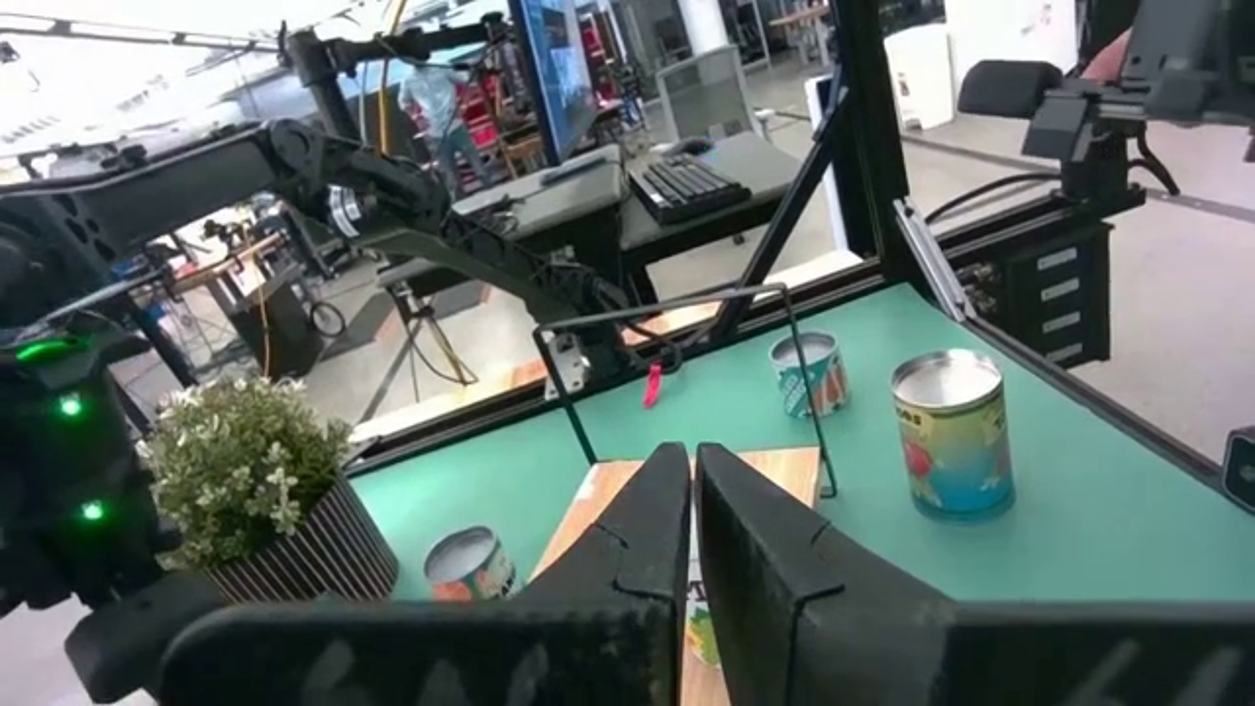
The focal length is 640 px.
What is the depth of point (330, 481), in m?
0.532
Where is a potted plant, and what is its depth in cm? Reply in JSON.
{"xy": [242, 452], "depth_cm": 47.4}
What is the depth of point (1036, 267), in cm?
72.7
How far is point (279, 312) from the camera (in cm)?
422.5
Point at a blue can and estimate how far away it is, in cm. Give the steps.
Position in the image: (826, 365)
Endpoints: (800, 335), (822, 414)
Apparent span = √((822 − 800)² + (414 − 335)²) = 82 px
Actual span ≈ 7.6 cm
Distance = focal length × actual span ÷ apparent span = 640 × 7.6 ÷ 82 = 59.3 cm
